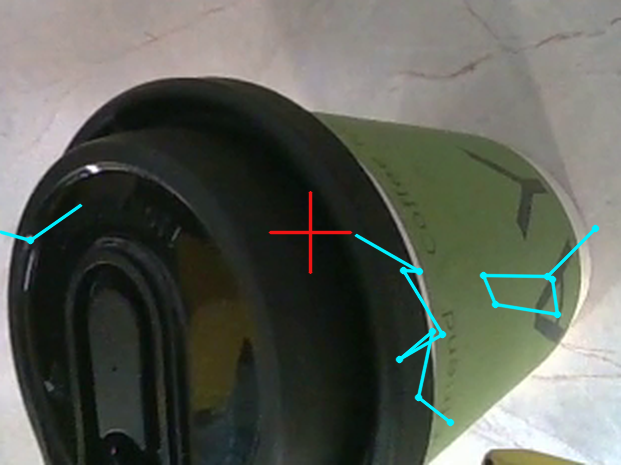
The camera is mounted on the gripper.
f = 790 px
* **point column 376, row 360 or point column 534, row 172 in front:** point column 376, row 360
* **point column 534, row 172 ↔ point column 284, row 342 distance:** 11.4 centimetres
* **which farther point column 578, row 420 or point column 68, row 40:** point column 68, row 40
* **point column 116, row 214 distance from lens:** 12.3 centimetres
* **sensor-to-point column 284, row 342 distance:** 10.4 centimetres
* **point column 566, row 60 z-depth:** 20.2 centimetres
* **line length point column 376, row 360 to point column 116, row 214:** 4.6 centimetres
